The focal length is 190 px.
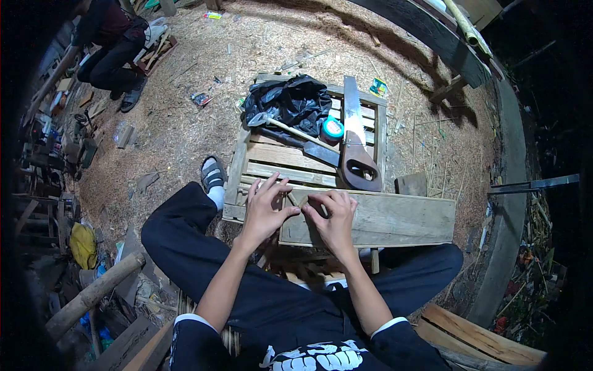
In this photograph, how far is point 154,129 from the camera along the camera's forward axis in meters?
0.773

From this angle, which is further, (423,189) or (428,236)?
(423,189)

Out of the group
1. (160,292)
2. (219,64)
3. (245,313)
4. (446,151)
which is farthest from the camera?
(446,151)

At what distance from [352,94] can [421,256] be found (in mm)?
539

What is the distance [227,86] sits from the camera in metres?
0.828

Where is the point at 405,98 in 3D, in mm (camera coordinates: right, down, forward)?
(634, -575, 957)

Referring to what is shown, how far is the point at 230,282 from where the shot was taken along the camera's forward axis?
1.042 ft

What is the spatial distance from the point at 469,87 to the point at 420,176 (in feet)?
4.560

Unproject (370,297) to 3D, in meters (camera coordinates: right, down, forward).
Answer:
(0.140, 0.223, 0.338)

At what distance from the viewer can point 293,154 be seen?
472 mm

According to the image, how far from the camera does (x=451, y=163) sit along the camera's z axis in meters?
0.979

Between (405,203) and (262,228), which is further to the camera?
(405,203)

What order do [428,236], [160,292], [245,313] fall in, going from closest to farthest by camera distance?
[245,313], [428,236], [160,292]

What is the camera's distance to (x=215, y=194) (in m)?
0.693

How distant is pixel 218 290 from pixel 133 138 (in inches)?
42.36

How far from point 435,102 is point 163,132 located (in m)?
1.682

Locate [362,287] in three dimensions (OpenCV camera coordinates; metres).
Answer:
(0.122, 0.200, 0.343)

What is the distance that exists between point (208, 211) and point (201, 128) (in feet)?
1.680

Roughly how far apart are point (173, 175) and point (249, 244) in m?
0.704

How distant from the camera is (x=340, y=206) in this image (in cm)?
36.6

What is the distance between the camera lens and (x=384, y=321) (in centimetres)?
32.0

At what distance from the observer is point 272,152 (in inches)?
18.48

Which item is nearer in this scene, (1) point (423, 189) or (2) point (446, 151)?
(1) point (423, 189)
